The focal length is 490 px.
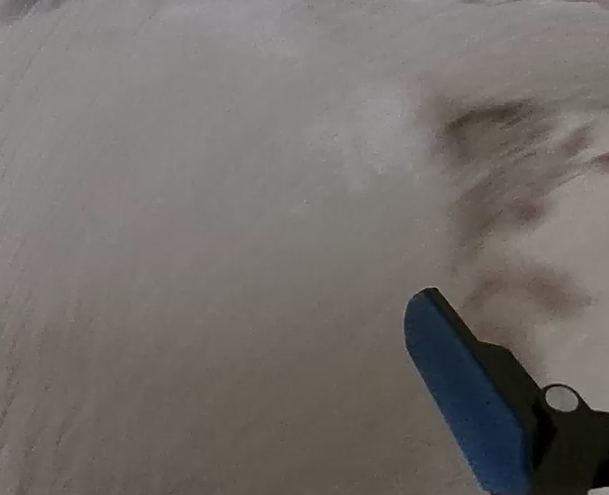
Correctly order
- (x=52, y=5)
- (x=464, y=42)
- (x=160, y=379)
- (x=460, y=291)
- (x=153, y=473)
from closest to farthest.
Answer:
(x=153, y=473), (x=160, y=379), (x=460, y=291), (x=464, y=42), (x=52, y=5)

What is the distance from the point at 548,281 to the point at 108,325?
180 millimetres

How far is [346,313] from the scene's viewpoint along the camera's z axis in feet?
0.604

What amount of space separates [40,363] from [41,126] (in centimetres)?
14.4

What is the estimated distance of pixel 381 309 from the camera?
0.606 ft

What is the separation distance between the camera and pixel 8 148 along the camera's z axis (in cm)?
23.4

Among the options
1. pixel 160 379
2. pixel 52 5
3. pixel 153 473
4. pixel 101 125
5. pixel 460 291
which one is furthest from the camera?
pixel 52 5

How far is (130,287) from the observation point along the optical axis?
0.621 ft

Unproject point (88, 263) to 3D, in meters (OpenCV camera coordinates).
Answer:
(-0.090, 0.009, 0.195)

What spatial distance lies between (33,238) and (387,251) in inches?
6.17

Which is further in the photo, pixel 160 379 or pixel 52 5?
pixel 52 5

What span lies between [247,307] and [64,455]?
0.287 ft

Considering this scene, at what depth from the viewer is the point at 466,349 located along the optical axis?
9.4 centimetres

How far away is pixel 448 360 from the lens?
9.9cm

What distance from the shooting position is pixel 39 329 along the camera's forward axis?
17.8 cm

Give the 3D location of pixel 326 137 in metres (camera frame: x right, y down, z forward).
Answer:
(0.011, -0.052, 0.231)

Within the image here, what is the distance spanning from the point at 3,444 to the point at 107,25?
0.278 metres

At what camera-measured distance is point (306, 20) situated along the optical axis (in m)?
0.293

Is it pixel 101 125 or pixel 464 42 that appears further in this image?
pixel 464 42

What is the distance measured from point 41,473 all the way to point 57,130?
18.2 cm

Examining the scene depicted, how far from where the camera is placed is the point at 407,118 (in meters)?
0.242

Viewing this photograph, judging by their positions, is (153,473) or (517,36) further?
(517,36)

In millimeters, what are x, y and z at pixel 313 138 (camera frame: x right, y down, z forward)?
(5, -51, 230)
